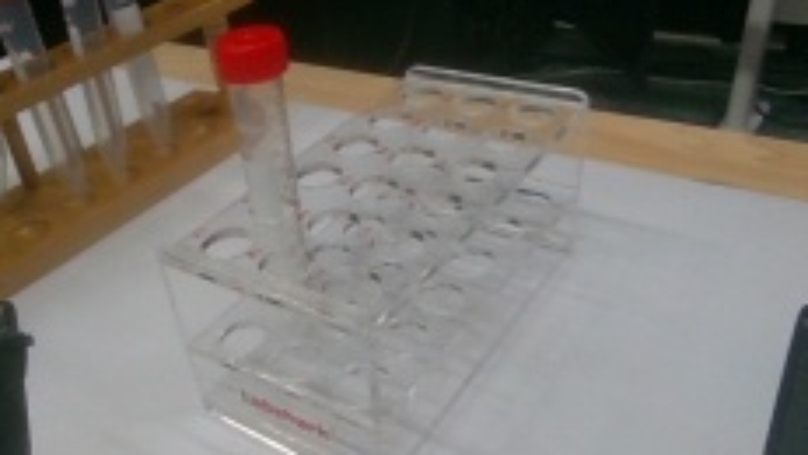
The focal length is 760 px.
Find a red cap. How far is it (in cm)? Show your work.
Location: (253, 43)
Endpoints: (215, 54), (285, 54)
Apparent size = 285 - 215 = 70 px
True size ≈ 2.0 cm
Depth = focal length · true size / apparent size = 760 · 2.0 / 70 = 21.7 cm
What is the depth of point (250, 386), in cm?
25.4
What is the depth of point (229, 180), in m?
0.422
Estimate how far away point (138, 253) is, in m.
0.375
